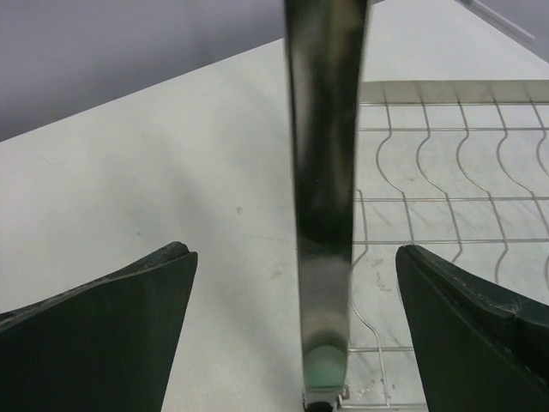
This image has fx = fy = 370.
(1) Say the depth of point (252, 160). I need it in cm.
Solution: Around 40.8 centimeters.
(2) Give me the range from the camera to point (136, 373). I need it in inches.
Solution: Around 4.1 inches.
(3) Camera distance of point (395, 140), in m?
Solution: Around 0.410 meters.
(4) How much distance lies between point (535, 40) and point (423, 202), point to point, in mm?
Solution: Around 353 millimeters.
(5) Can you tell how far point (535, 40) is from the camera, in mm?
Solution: Around 502 millimeters.
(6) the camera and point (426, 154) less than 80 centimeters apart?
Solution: Yes.
